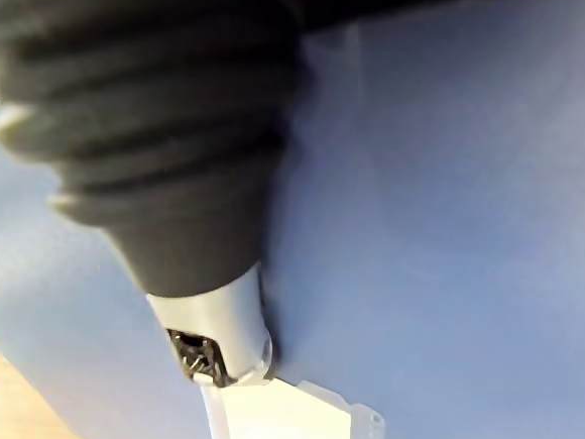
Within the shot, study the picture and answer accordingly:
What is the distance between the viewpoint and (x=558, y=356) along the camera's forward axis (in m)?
0.057

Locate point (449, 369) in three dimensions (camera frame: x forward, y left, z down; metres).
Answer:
(0.068, -0.035, 0.034)

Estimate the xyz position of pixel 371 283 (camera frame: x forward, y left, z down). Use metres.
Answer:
(0.067, -0.017, 0.014)

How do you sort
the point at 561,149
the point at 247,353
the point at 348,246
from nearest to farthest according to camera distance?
the point at 561,149, the point at 348,246, the point at 247,353

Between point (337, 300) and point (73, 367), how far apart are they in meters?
0.147

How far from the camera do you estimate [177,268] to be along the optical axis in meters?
0.071

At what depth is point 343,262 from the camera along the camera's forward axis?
69 millimetres

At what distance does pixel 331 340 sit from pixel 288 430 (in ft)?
0.254

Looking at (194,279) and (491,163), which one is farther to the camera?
(194,279)

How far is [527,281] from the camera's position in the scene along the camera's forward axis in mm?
55

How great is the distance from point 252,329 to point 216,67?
0.068 meters

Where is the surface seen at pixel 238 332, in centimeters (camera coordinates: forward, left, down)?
(8.4, 1.5, 3.2)

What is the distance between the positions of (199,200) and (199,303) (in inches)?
1.19

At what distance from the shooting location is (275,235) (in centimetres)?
7.5

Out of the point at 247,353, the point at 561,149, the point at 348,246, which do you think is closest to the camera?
the point at 561,149

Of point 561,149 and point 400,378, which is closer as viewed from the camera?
point 561,149

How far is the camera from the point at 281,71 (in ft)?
0.179

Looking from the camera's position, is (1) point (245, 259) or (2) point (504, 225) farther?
(1) point (245, 259)

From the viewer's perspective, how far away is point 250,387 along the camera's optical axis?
0.112m

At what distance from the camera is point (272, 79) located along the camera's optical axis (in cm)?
5.4

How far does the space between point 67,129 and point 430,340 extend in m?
0.086

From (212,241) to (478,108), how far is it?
0.055m

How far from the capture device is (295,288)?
8.0 cm
